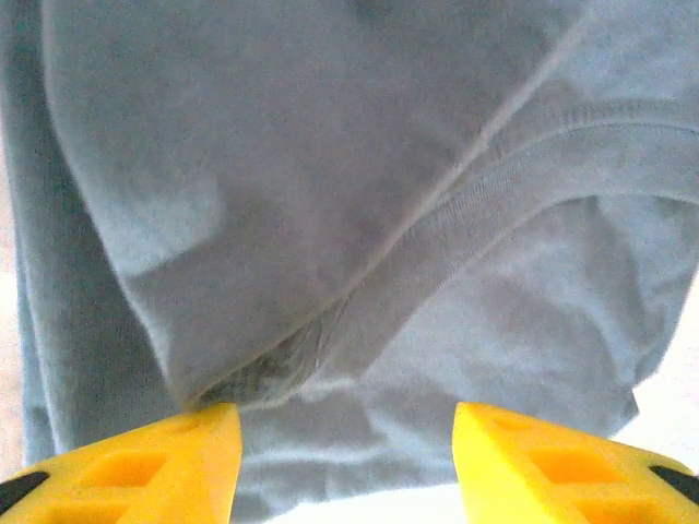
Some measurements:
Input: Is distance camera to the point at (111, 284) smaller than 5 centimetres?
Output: nope
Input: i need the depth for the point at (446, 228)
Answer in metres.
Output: 0.123 metres, roughly.
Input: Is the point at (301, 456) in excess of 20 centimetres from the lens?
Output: nope
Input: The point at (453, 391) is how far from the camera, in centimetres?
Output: Around 16.5 centimetres.
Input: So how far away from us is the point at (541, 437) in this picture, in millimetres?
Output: Depth: 73 millimetres.
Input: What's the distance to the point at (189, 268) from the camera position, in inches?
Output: Close to 3.6 inches.
